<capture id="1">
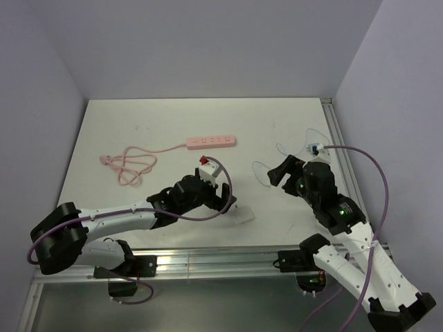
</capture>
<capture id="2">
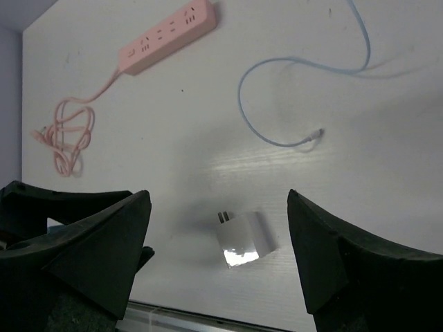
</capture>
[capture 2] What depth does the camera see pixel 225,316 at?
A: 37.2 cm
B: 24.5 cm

A

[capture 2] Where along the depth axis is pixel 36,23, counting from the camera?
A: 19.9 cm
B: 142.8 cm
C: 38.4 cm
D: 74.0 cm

D

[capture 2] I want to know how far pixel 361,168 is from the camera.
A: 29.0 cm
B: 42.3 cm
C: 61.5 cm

A

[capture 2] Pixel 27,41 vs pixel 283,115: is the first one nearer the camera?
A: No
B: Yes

A

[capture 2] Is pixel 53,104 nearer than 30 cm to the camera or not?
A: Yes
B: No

B

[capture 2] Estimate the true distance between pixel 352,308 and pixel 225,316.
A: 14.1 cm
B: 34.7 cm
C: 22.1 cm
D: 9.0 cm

B

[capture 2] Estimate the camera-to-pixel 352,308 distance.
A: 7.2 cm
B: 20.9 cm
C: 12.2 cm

A

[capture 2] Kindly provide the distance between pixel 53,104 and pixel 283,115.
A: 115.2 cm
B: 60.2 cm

B

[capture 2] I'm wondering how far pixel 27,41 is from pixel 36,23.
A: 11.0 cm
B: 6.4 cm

B

